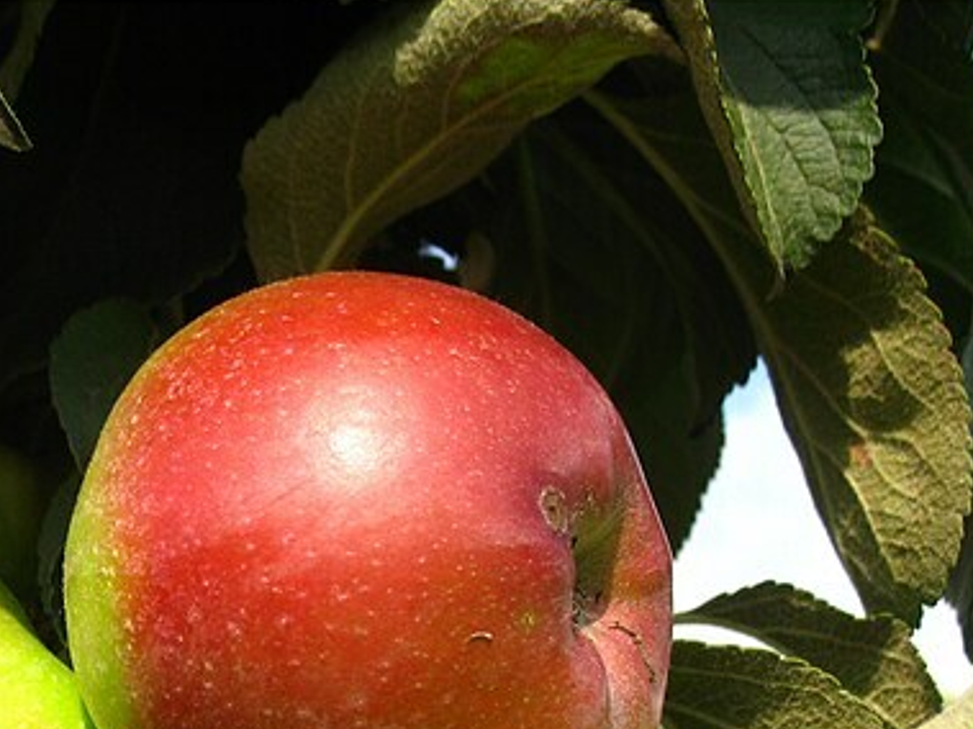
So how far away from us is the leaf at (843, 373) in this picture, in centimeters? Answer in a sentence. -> In this image, the depth of the leaf at (843, 373) is roughly 38.8 centimeters.
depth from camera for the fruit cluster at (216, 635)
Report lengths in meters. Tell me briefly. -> The fruit cluster at (216, 635) sits 0.340 meters from the camera.
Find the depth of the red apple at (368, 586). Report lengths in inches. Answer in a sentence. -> In camera coordinates, the red apple at (368, 586) has a depth of 13.1 inches.
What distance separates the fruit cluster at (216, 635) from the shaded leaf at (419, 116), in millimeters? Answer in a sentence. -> The 3D distance between the fruit cluster at (216, 635) and the shaded leaf at (419, 116) comes to 78 millimeters.
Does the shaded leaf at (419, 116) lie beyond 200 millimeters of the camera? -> Yes
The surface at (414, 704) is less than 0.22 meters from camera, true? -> No
